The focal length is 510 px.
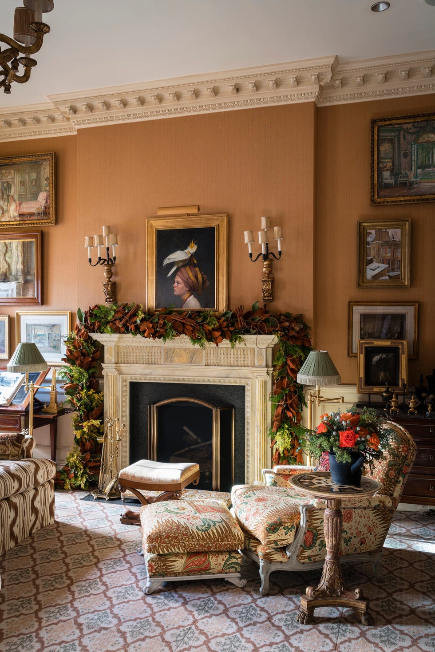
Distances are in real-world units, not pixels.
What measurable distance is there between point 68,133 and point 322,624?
18.5 feet

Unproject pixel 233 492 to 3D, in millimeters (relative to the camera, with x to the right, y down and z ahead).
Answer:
(123, 1307, 3982)

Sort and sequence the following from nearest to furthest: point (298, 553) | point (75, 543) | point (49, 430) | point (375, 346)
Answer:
point (298, 553), point (75, 543), point (375, 346), point (49, 430)

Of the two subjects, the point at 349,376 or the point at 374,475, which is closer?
the point at 374,475

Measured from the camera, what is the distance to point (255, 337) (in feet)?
16.6

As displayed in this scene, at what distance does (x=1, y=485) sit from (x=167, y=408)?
199 centimetres

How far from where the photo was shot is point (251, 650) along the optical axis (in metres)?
2.78

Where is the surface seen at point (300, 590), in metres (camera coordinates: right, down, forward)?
(0.56, 1.77, 3.40)

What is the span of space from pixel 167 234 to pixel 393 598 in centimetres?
388

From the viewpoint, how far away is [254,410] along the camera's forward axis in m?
5.16

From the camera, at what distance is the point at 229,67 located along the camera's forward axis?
4.96 metres

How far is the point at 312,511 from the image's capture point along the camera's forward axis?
130 inches

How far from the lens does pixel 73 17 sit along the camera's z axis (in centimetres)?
409

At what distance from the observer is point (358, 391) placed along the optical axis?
4.92m

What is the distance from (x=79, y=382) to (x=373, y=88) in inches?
170

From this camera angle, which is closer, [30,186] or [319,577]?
[319,577]

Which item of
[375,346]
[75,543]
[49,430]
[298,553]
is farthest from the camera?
[49,430]

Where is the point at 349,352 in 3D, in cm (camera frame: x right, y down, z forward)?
(132, 27, 510)

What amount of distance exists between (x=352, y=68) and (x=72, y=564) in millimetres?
4996

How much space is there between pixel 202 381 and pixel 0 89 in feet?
12.6

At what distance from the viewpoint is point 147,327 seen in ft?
17.4

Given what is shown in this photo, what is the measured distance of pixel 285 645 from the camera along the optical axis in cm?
282

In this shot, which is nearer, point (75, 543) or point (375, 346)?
point (75, 543)
